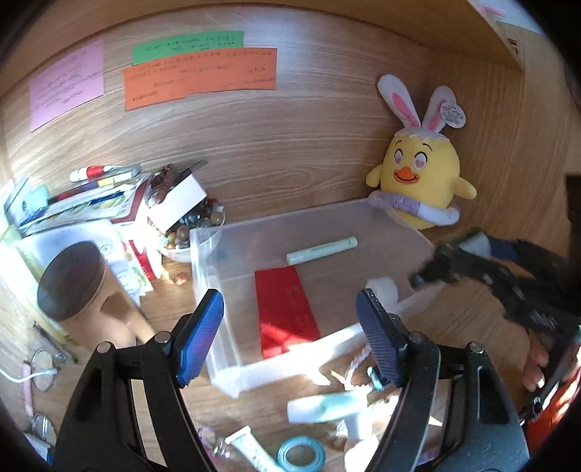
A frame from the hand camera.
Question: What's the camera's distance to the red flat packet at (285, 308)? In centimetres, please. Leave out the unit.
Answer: 22.3

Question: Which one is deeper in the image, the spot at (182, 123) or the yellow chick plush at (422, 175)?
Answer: yellow chick plush at (422, 175)

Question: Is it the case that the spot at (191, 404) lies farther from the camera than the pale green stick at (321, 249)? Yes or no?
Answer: No

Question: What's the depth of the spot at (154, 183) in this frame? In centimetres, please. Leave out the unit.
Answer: 24.4

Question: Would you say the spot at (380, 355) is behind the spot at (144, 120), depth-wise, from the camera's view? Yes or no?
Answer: No

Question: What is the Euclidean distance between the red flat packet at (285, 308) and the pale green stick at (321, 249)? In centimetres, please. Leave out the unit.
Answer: 10.9

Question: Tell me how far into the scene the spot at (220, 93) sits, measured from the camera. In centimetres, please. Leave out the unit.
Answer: 24.1

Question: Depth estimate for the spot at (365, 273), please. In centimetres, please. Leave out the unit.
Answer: 28.8

